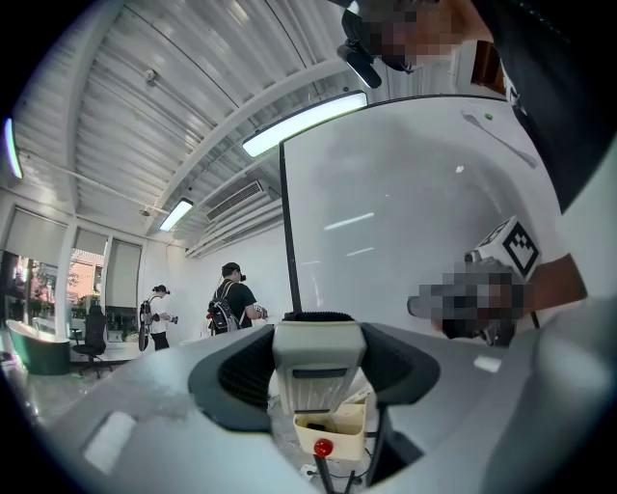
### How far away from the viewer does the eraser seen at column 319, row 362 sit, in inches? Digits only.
2.6

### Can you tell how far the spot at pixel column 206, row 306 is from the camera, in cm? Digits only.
253.9

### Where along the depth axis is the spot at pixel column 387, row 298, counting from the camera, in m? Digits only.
0.255

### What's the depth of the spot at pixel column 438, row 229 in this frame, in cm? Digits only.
23.9

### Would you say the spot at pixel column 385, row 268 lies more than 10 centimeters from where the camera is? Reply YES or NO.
YES

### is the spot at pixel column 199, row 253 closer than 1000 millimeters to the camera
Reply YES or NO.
NO

